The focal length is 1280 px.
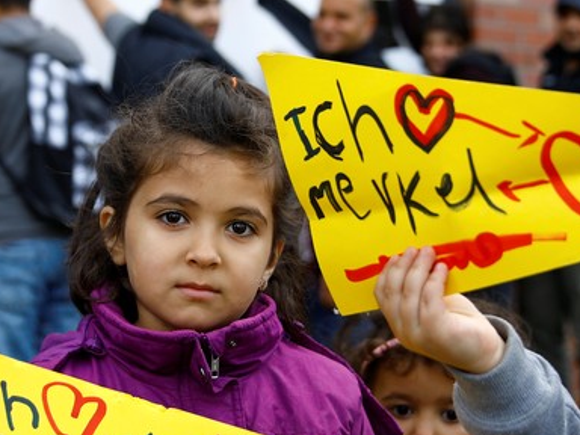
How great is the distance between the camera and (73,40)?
167 inches

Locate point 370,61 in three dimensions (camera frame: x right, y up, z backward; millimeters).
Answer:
(277, 536, -4380)

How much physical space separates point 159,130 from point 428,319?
608mm

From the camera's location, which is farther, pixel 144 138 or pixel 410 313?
pixel 144 138

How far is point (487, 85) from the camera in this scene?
136 centimetres

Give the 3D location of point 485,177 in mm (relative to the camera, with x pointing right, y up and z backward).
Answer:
(213, 43, -1386)

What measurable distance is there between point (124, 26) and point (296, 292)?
2191 mm

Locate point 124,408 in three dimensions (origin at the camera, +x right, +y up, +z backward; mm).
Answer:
(-203, -234, -1564)

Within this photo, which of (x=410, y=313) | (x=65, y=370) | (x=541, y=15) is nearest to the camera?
(x=410, y=313)

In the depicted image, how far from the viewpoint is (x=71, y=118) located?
3716 mm

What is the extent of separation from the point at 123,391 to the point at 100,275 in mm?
261

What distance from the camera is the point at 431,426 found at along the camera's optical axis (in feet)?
7.07

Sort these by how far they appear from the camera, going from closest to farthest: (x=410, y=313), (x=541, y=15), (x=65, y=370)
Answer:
(x=410, y=313)
(x=65, y=370)
(x=541, y=15)

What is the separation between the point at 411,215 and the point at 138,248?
0.48 metres

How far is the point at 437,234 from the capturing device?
1.39 metres

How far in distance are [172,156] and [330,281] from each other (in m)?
0.43

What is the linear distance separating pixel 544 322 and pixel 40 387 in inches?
150

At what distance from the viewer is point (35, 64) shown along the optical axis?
3.70 m

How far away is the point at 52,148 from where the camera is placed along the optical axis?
12.1ft

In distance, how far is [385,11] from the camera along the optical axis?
16.9 ft

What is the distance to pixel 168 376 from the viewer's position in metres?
1.72

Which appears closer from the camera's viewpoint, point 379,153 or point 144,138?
point 379,153

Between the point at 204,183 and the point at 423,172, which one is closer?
the point at 423,172
